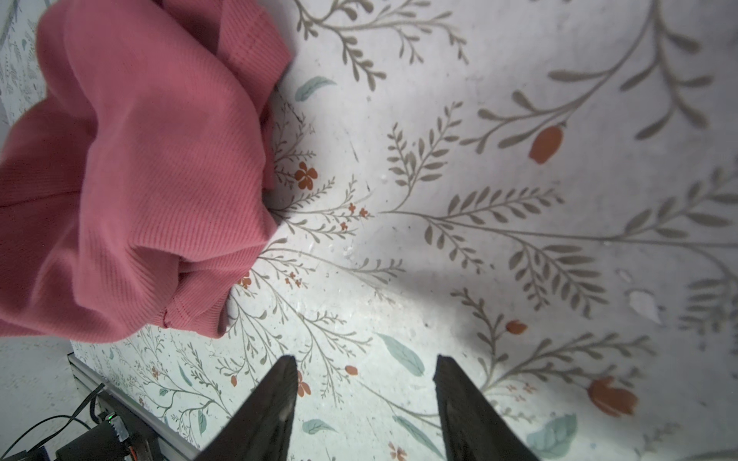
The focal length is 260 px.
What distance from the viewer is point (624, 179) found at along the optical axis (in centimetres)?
7.4

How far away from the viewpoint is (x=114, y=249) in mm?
118

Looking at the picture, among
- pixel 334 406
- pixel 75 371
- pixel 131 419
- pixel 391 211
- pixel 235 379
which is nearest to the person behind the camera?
pixel 391 211

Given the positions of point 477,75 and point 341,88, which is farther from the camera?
point 341,88

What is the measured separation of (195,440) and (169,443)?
83mm

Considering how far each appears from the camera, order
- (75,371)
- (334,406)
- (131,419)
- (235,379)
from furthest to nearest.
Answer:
(75,371)
(131,419)
(235,379)
(334,406)

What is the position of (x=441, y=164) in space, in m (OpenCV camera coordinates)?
(0.029, -0.022, 0.099)

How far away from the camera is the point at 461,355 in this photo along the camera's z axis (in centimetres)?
10.8

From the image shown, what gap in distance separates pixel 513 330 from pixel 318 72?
0.428ft

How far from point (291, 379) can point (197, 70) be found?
0.401 ft

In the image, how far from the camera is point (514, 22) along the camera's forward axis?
0.080 meters

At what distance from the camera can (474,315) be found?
0.102 m

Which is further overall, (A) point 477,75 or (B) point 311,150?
(B) point 311,150

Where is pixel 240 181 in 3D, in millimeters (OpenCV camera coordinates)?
(-55, -17, 111)

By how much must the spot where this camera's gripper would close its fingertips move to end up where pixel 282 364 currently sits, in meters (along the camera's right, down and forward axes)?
(-0.027, -0.007, -0.008)

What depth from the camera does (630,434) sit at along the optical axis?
8.3 centimetres

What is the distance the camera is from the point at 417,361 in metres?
0.119

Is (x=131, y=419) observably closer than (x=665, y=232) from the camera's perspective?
No

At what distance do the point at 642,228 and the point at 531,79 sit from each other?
5.2 centimetres

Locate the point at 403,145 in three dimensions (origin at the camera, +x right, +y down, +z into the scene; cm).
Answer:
(1.5, -3.0, 10.5)

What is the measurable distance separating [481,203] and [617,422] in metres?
0.080

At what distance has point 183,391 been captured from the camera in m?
0.264

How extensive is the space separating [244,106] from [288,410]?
0.370 ft

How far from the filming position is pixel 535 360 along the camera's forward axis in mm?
94

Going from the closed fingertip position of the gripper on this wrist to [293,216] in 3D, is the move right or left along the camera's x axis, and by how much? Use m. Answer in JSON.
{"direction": "left", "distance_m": 0.040}

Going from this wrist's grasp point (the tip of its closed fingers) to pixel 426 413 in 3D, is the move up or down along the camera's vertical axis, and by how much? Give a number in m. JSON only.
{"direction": "down", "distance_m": 0.033}

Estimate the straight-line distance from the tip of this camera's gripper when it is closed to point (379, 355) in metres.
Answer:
0.037
